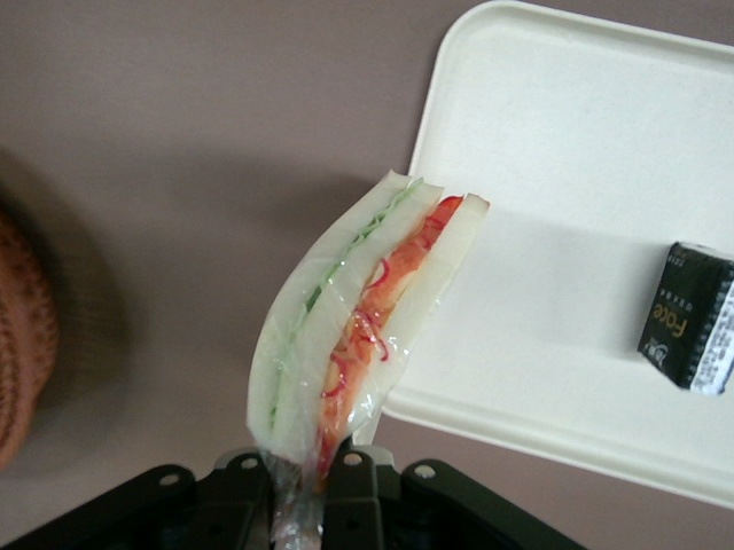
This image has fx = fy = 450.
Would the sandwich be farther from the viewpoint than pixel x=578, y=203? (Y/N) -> N
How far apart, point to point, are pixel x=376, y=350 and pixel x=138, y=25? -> Roughly 27.7 centimeters.
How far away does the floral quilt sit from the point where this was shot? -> I don't see any floral quilt in this image.
